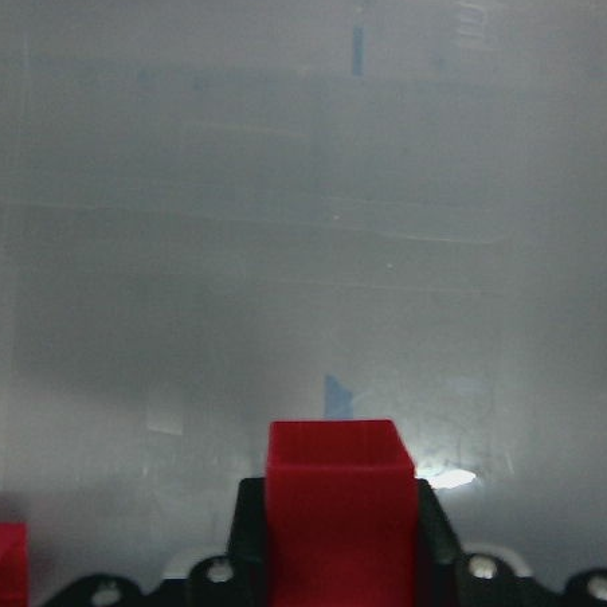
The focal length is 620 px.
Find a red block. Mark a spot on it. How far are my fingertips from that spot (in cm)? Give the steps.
Where the fingertips would meet: pixel (340, 510), depth ~ 16.0 cm
Red block: pixel (340, 485), depth ~ 13.3 cm
Ahead = object depth - fingertip depth = 13.3 - 16.0 = -2.7 cm
Right of the fingertips ~ -0.2 cm
Down from the fingertips ~ -1.5 cm
Distance = sqrt(ahead**2 + right**2 + down**2) = sqrt((-2.7)**2 + (-0.2)**2 + (-1.5)**2) = 3.1 cm
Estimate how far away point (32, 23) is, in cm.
21.2
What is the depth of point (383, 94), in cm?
22.2
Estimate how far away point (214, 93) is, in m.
0.217
